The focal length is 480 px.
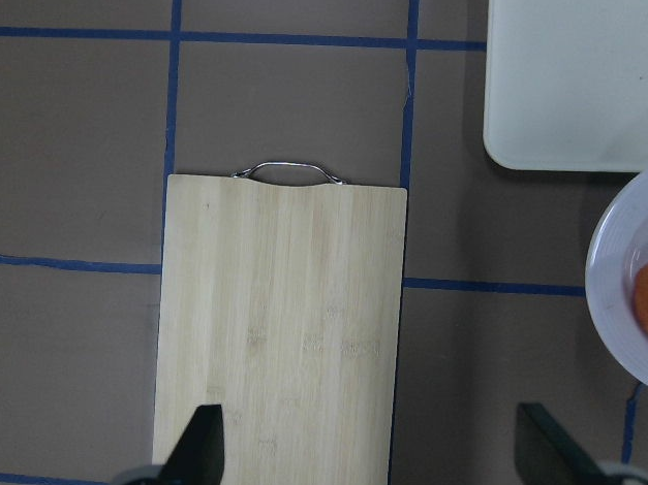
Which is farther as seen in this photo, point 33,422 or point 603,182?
point 33,422

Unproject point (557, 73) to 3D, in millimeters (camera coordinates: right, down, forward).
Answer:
(230, -167, 471)

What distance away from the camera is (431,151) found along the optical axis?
0.48 metres

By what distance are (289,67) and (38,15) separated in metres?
0.27

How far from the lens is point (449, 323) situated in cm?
48.8

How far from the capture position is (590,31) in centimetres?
46.8

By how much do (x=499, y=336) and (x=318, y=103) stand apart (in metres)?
0.30

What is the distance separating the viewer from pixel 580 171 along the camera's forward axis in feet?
1.56

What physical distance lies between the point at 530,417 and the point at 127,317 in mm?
460

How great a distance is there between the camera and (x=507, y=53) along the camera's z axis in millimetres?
474

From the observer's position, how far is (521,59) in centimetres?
47.3

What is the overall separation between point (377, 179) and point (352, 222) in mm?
51

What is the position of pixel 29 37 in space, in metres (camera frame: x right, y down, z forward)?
(-0.311, -0.216, 0.507)

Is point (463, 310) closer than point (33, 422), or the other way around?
point (463, 310)

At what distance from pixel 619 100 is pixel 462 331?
0.28 meters

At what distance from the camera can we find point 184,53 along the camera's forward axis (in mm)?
497

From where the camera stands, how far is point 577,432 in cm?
48.0

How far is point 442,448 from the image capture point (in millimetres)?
490

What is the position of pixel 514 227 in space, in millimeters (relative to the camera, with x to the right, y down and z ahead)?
(191, -15, 481)

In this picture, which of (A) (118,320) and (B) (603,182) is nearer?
(B) (603,182)

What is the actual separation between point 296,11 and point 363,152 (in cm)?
15.9
